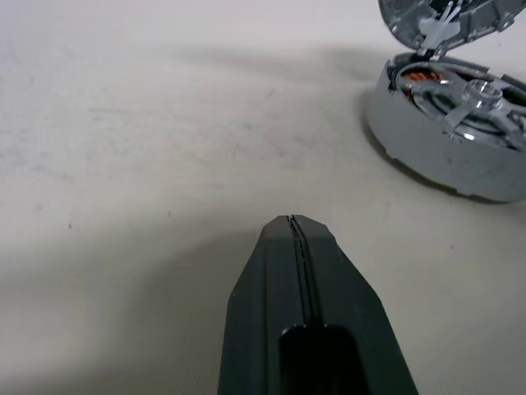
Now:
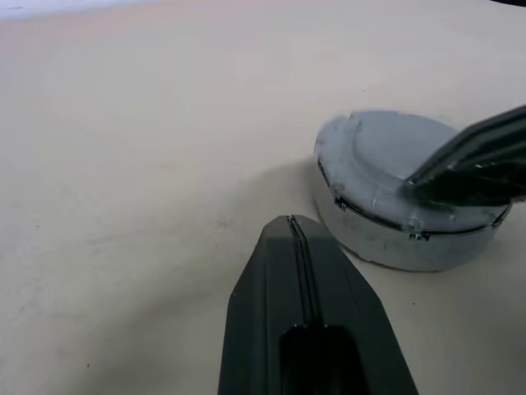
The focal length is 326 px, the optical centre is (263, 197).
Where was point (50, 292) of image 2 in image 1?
[32, 128]
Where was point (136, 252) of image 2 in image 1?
[142, 114]
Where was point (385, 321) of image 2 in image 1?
on the gripper
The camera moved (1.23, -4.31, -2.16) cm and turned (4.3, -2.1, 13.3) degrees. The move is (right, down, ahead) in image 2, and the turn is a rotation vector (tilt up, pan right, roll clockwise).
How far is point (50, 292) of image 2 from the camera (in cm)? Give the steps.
In image 1: (32, 128)
Lens distortion: small
Without the rotation = (32, 128) rotated by (-4.3, 2.1, -13.3) degrees = (44, 206)
Shift in y = 206 - 292 = -86 px
Pixels from centre = 206 - 197 = 9 px
Depth = (focal length * move down - pixels from centre * move ahead) / shift = (326 * (-4.31) - 9 * (-2.16)) / (-86) = (-1405.06 - (-19.44)) / (-86) = -1385.62 / (-86) = 16.1 cm
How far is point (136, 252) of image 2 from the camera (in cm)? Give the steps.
In image 1: (142, 114)
Lens distortion: small
Without the rotation = (142, 114) rotated by (-4.3, 2.1, -13.3) degrees = (144, 168)
Shift in y = 168 - 252 = -84 px
Pixels from centre = 168 - 197 = -29 px
Depth = (focal length * move down - pixels from centre * move ahead) / shift = (326 * (-4.31) - (-29) * (-2.16)) / (-84) = (-1405.06 - 62.64) / (-84) = -1467.7 / (-84) = 17.5 cm
